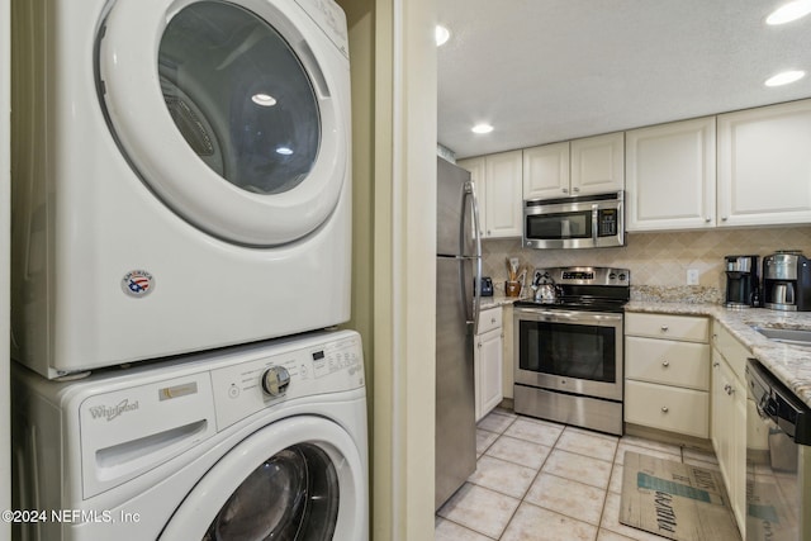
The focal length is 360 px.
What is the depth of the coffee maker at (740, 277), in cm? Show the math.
Opposite edges: (742, 255), (742, 306)
Physical size ≈ 35.0 cm
Size in pixels = 306 - 255 = 51 px
Depth = focal length · physical size / size in pixels = 360 · 35.0 / 51 = 247.1 cm
